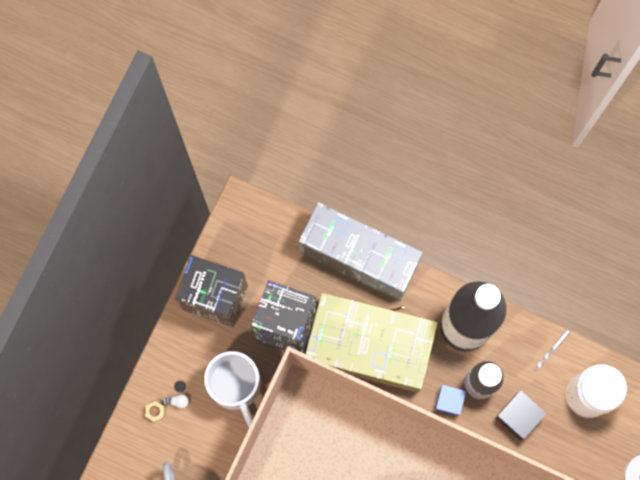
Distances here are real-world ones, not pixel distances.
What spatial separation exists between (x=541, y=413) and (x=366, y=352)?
26.6cm

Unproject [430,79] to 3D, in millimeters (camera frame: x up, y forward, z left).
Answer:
(343, 3114, -236)

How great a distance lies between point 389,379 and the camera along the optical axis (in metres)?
2.08

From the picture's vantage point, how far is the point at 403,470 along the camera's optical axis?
2.12 meters

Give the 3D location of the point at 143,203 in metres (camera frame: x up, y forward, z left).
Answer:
(0.053, 2.107, 0.255)

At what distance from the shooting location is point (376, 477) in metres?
2.12

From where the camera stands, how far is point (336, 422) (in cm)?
213.4

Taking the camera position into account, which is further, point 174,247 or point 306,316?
point 174,247

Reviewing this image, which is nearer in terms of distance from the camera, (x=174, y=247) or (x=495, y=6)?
(x=174, y=247)

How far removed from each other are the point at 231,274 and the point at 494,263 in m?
1.10

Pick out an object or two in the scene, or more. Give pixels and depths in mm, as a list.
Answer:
- bottle (483, 380): 2009 mm
- block (520, 415): 2090 mm

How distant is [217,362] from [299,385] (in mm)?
130

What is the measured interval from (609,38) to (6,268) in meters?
1.31

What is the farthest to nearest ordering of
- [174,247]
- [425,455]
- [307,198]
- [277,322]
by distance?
[307,198] → [174,247] → [425,455] → [277,322]

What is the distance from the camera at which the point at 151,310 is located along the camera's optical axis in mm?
2560

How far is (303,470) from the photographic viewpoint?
212.1cm

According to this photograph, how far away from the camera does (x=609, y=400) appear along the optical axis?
201.2 cm

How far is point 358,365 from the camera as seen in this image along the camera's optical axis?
208.8cm
